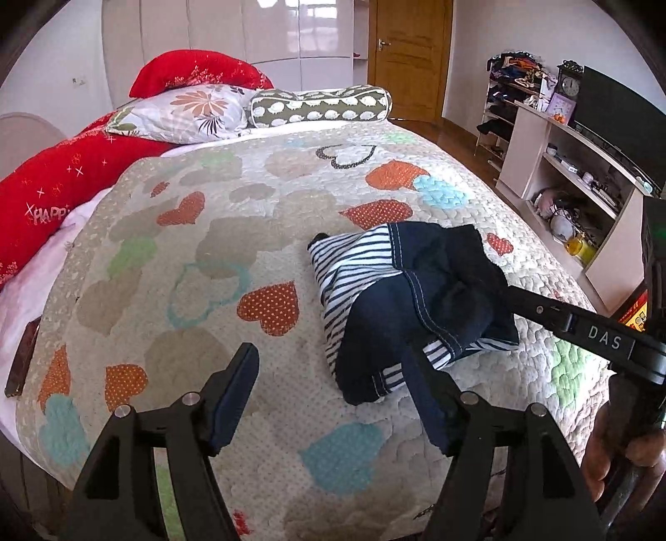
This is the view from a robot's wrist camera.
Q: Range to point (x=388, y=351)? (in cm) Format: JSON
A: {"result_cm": 14.9}
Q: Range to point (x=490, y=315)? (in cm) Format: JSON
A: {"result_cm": 16.3}
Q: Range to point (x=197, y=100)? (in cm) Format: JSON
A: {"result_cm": 53.4}
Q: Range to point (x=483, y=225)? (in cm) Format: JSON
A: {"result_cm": 31.1}
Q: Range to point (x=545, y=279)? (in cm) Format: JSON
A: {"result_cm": 24.8}
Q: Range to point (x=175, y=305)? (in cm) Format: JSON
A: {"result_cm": 23.1}
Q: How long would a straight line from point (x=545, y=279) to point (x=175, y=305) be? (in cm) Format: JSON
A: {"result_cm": 44.5}
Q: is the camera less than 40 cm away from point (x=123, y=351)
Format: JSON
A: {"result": true}
